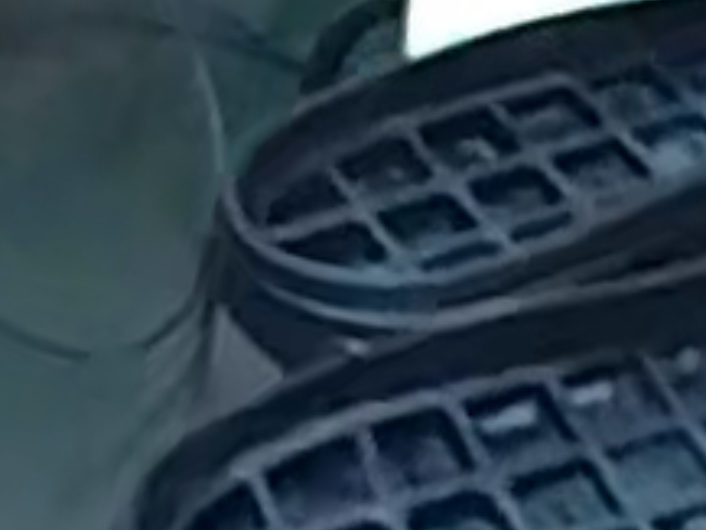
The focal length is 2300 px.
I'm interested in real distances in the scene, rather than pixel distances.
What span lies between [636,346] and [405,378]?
0.048 meters

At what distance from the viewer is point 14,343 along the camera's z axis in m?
1.702

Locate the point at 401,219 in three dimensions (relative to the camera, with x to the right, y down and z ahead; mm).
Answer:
(11, -10, 500)

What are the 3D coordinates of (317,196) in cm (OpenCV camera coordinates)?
(-0.8, -1.5, 50.7)

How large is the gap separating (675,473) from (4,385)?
128.0 centimetres

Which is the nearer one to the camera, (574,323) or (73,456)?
(574,323)

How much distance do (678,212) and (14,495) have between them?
119.9cm

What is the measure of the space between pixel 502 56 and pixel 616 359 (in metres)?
0.095

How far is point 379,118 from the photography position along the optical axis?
515 mm

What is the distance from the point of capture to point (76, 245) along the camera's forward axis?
1.883 metres

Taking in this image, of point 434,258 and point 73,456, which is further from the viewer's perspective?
point 73,456

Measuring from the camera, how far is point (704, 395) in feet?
1.493

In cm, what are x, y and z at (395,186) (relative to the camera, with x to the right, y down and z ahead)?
(0.9, -1.7, 51.0)

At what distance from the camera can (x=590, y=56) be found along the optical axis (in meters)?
0.532

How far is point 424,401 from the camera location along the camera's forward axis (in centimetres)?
45.3

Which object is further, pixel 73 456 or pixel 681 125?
pixel 73 456

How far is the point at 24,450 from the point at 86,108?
0.361 meters

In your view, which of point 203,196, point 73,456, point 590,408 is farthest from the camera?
point 203,196

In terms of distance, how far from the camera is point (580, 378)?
45.8 centimetres

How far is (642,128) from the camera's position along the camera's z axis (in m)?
0.526

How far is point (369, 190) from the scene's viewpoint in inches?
20.06

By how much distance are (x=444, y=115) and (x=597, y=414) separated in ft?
0.310

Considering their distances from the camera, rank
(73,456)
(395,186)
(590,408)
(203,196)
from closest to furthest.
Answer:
(590,408)
(395,186)
(73,456)
(203,196)
